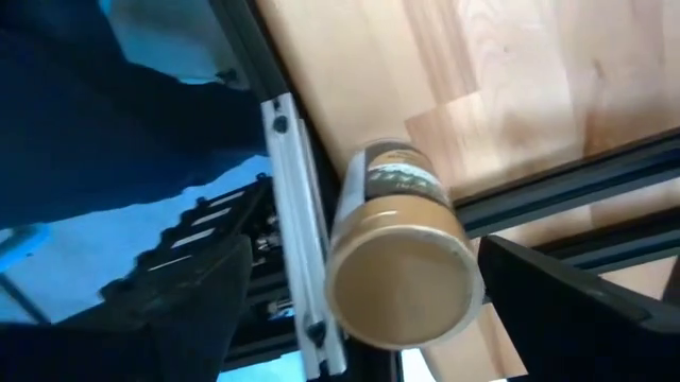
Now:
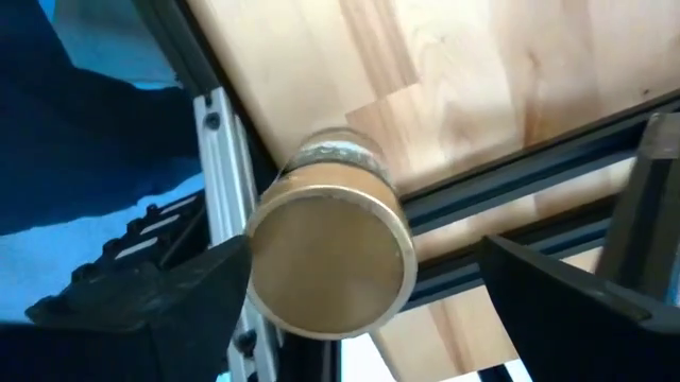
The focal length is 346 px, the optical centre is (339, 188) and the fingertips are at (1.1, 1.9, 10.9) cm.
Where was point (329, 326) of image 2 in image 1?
[393, 337]
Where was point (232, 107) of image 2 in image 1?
[297, 111]
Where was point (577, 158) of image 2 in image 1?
[639, 170]
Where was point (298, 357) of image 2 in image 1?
[366, 352]
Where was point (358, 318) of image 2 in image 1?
[422, 333]
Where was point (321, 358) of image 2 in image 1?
[389, 356]
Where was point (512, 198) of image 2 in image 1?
[567, 208]
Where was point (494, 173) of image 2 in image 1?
[550, 182]
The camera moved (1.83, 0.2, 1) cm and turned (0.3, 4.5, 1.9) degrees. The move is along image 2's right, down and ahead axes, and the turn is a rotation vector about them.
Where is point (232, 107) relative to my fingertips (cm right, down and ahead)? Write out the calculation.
Match in image 1: (297, 111)
Lens distortion: small
Without the rotation = (297, 111) rotated by (-0.3, -4.5, -1.9) degrees = (267, 114)
Shift in x = 267 - 232 = 35 px
Pixels from centre = 267 - 339 = -72 px
Depth = (focal length * move right - pixels from centre * move ahead) / shift = (346 * 1.83 - (-72) * 1) / 35 = (633.18 - (-72)) / 35 = 705.18 / 35 = 20.1 cm
Right of the camera = (x - centre x) * depth / focal length = (232 - 339) * 20.1 / 346 = -6.2 cm
Down from the camera = (y - centre y) * depth / focal length = (107 - 188) * 20.1 / 346 = -4.7 cm
From the fingertips = (right, down, depth) - fingertips = (-6.2, -4.7, 20.1) - (1.1, 1.9, 10.9) = (-7.3, -6.6, 9.2) cm
Would the fingertips close on that exact spot? no
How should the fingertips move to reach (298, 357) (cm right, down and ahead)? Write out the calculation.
Match in image 1: (366, 352)
Lens distortion: small
Without the rotation = (366, 352) rotated by (-0.3, -4.5, -1.9) degrees = (344, 353)
Shift in x = 344 - 298 = 46 px
Pixels from centre = 344 - 339 = 5 px
Depth = (focal length * move right - pixels from centre * move ahead) / shift = (346 * 1.83 - 5 * 1) / 46 = (633.18 - 5) / 46 = 628.18 / 46 = 13.7 cm
Right of the camera = (x - centre x) * depth / focal length = (298 - 339) * 13.7 / 346 = -1.6 cm
Down from the camera = (y - centre y) * depth / focal length = (357 - 188) * 13.7 / 346 = 6.7 cm
From the fingertips = (right, down, depth) - fingertips = (-1.6, 6.7, 13.7) - (1.1, 1.9, 10.9) = (-2.7, 4.8, 2.8) cm
Would the fingertips close on that exact spot? no
